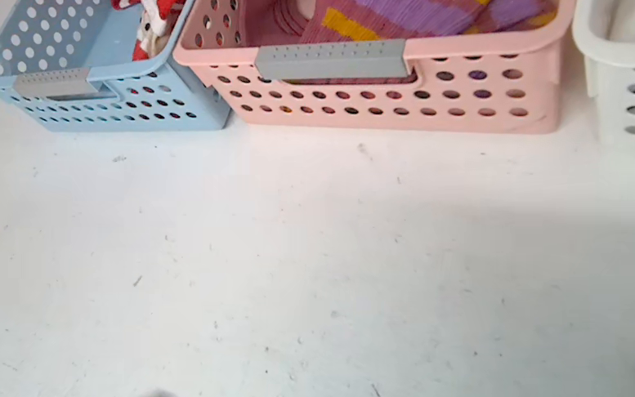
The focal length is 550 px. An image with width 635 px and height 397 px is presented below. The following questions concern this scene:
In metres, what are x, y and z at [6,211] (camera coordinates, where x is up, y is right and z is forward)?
(-0.011, -0.264, 0.434)

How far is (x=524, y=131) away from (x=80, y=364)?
0.290 meters

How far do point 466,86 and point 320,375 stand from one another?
0.497 ft

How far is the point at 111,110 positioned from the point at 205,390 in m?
0.198

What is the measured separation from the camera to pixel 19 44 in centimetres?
42.7

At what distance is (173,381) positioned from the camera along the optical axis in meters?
0.315

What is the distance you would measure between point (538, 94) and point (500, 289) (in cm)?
8.7

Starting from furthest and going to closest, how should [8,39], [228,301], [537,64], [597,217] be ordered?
[8,39] > [228,301] > [597,217] > [537,64]

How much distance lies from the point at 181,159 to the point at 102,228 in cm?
7.4

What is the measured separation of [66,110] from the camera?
1.323 feet

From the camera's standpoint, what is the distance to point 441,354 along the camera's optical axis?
0.277 meters

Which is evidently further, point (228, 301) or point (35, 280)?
point (35, 280)

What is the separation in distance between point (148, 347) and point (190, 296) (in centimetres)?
3.7

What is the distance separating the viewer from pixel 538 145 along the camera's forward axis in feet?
1.004

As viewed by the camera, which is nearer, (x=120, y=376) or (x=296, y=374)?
(x=296, y=374)

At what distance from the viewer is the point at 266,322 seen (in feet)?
1.026

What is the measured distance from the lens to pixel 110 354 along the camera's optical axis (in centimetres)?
33.7

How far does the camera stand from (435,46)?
0.250 metres

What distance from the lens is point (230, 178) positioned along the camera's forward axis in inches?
14.42

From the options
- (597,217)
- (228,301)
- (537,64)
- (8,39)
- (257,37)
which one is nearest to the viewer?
(537,64)

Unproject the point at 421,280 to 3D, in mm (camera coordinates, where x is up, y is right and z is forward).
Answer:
(-37, 49, 295)

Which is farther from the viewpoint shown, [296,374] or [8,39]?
[8,39]

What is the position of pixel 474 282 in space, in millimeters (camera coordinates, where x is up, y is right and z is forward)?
(-36, 73, 287)
